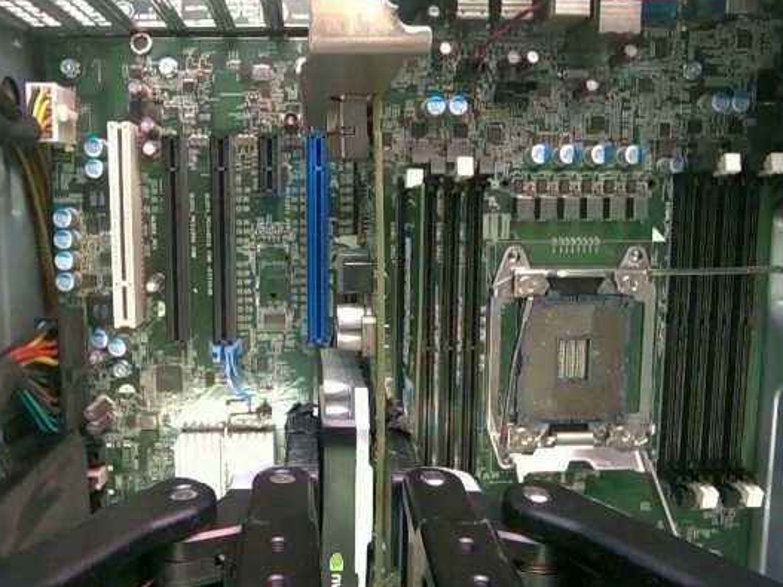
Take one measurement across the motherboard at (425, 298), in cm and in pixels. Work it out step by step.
True size ≈ 30.6 cm
Edges: (86, 317), (764, 280)
Size in the image = √((764 - 86)² + (317 - 280)²) = 679 px
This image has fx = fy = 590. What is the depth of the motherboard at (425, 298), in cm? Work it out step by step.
Distance from the camera = focal length · true size / size in the image = 590 · 30.6 / 679 = 26.6 cm
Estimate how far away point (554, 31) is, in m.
0.25
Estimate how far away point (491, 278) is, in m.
0.26
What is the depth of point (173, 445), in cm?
26.5
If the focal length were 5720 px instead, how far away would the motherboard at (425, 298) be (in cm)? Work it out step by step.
Distance from the camera = focal length · true size / size in the image = 5720 · 30.6 / 679 = 257.8 cm
